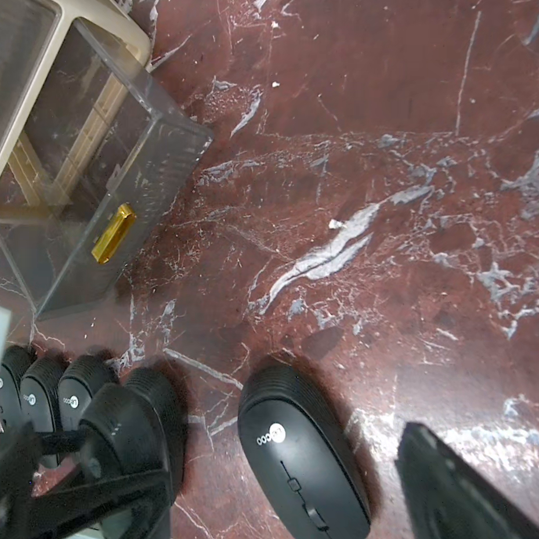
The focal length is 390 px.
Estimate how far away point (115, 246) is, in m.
0.296
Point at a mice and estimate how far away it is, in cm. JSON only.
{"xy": [291, 434], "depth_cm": 22.5}
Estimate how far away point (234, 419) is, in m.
0.281
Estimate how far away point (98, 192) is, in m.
0.378
